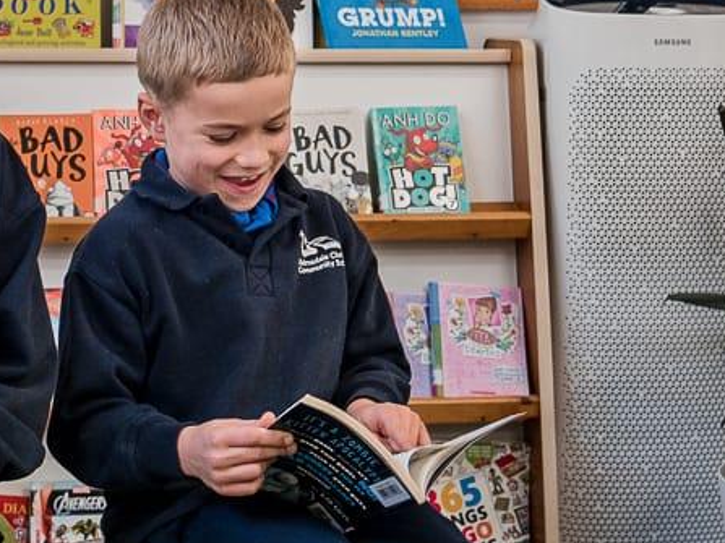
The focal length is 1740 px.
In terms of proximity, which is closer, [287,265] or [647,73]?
[287,265]

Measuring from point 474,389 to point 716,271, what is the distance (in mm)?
456

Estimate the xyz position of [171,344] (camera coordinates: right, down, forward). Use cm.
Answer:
(-21, 8, 193)

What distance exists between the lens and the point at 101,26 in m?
3.05

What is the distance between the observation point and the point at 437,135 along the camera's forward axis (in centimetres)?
301

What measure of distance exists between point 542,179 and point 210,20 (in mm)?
1148

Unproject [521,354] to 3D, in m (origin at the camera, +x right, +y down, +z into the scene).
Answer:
(0.27, 0.14, 3.04)

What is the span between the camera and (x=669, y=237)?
2.99m

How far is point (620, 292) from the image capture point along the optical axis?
2991 mm

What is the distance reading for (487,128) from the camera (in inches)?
121

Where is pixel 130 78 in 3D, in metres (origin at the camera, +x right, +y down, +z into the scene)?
(-0.39, -0.32, 2.87)

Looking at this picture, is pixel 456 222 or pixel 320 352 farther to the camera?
pixel 456 222

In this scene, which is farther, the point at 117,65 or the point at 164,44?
the point at 117,65

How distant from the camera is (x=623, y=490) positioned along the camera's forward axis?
302 cm

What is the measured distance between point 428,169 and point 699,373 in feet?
1.88

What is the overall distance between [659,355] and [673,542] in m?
0.32

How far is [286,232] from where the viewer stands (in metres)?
2.03

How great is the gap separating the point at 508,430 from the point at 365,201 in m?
0.48

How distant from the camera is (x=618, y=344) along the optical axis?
2994 mm

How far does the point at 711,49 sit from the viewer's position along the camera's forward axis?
9.82 feet

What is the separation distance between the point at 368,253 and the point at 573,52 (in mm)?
947
